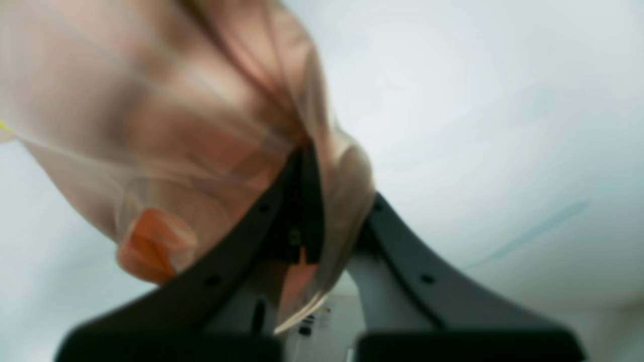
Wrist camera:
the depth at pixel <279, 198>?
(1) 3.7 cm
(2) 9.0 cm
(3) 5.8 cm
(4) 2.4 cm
2
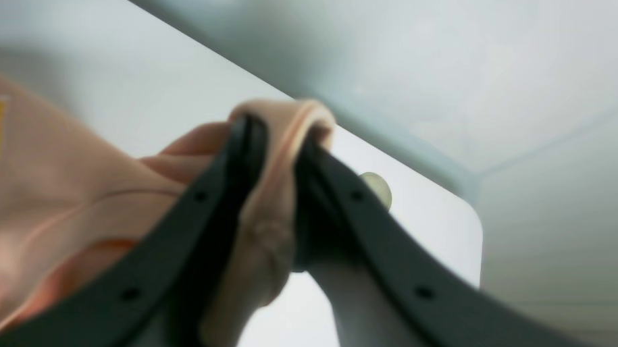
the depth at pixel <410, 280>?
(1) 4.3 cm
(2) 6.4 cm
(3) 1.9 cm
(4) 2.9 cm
2
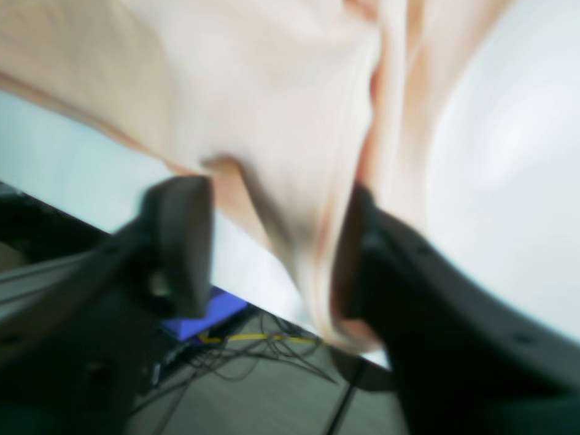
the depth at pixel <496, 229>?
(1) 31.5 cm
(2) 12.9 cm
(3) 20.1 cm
2
